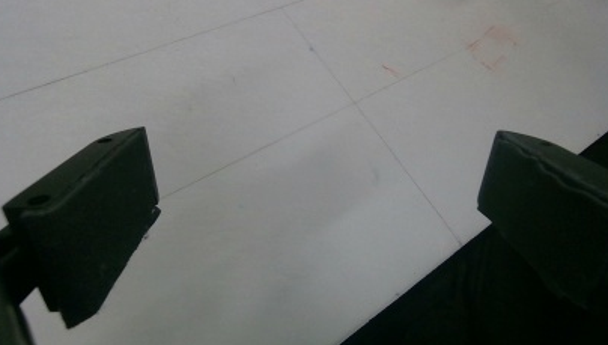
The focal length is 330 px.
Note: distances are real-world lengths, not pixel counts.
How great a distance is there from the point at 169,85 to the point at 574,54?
1.048ft

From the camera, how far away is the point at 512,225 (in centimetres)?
8.0

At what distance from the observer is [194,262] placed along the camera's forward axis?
159 millimetres

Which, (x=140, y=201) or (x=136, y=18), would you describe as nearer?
(x=140, y=201)

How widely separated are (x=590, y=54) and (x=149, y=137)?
35.1 cm

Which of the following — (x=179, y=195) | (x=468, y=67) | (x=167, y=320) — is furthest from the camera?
(x=468, y=67)

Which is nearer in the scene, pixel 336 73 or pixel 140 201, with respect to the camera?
pixel 140 201

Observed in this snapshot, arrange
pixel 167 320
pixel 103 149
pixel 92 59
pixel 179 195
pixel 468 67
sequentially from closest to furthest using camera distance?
pixel 103 149 < pixel 167 320 < pixel 179 195 < pixel 92 59 < pixel 468 67

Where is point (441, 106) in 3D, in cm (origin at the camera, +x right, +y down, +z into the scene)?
(9.5, -4.6, 22.7)

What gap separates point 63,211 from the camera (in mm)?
55

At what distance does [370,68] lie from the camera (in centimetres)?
22.8

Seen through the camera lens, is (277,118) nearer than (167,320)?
No

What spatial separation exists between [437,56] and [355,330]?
19.9cm

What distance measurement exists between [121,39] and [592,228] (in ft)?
0.778

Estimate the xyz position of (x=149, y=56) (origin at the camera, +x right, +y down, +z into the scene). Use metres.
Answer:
(-0.096, -0.072, 0.200)

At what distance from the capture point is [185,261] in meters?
0.159

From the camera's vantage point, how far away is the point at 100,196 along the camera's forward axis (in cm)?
6.3

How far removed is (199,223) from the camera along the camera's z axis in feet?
0.547

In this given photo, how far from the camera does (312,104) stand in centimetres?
20.8

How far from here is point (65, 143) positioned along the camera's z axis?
16.9cm

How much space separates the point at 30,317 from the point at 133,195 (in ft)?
0.368

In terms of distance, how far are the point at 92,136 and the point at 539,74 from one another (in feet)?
1.037

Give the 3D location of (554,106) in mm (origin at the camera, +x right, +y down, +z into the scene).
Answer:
(189, -50, 247)
